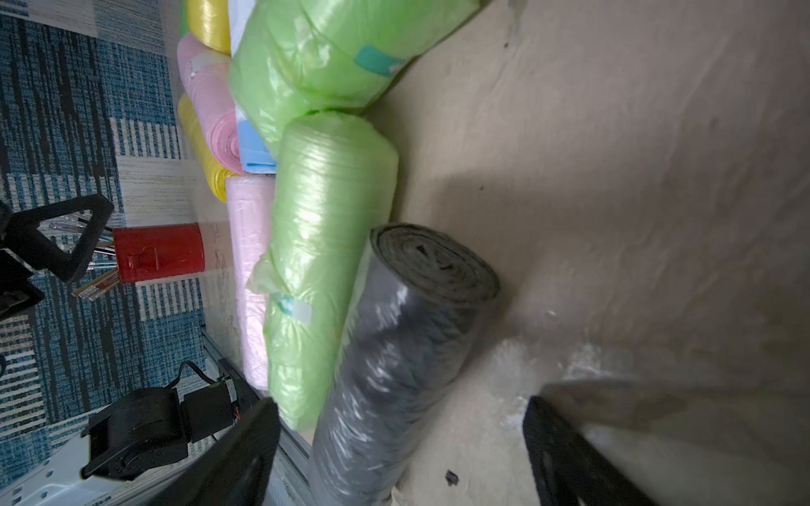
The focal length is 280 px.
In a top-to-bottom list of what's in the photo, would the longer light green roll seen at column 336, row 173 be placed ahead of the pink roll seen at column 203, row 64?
No.
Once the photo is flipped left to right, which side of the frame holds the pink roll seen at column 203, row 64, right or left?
Right.
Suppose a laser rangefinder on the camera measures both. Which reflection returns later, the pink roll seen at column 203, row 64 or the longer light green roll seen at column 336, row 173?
The pink roll.
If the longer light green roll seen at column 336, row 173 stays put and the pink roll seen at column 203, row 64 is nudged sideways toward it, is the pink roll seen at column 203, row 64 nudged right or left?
Right.
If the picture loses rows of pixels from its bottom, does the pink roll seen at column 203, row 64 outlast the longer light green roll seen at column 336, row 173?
Yes.
